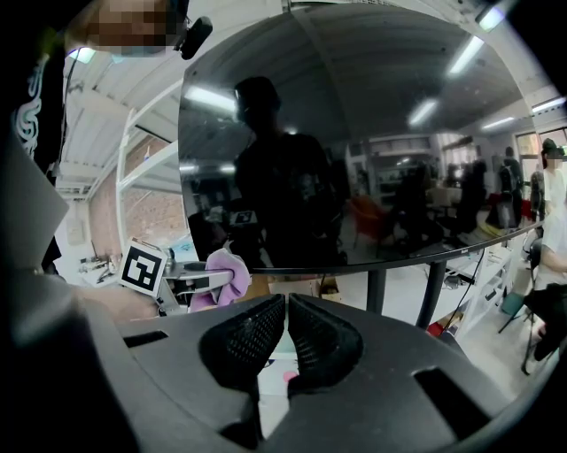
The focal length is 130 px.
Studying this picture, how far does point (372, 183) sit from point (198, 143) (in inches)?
14.63

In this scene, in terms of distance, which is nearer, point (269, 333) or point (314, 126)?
point (269, 333)

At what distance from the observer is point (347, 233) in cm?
20.8

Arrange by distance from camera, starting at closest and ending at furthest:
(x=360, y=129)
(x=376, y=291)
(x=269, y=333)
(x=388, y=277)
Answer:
(x=269, y=333) < (x=360, y=129) < (x=376, y=291) < (x=388, y=277)

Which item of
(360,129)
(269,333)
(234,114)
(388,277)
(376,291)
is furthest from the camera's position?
(388,277)

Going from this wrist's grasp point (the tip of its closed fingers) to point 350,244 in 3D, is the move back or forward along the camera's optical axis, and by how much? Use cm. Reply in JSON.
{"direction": "forward", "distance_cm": 10.4}

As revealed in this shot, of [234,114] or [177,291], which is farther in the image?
[234,114]

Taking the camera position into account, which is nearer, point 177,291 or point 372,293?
point 177,291

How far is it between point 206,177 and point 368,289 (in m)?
0.507

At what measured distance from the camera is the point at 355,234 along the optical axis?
204 millimetres

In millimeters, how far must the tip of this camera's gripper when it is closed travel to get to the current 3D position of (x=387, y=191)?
208

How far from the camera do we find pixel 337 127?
175mm

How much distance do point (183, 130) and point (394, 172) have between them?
487mm

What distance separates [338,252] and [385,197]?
0.118 meters

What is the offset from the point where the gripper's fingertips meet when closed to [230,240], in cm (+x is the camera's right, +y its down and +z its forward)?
(-11.4, -2.4, 17.2)

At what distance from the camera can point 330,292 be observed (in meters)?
0.593

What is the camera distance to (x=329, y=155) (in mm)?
189

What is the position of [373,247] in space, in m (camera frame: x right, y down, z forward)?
(0.146, 0.034, 0.199)

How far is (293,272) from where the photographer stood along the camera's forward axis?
0.820 ft

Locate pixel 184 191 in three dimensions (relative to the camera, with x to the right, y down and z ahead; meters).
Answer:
(-0.264, -0.093, 0.292)

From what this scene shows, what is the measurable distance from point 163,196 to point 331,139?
1586 mm

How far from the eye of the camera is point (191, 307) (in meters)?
0.189

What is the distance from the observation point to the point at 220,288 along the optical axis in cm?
22.8

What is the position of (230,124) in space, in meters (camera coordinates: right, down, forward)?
(-0.114, -0.211, 0.222)

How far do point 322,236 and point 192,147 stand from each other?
0.364 metres

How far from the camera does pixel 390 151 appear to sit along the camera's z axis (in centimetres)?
15.8

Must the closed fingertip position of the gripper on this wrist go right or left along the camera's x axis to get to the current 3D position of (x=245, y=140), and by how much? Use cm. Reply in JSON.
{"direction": "left", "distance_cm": 7.0}
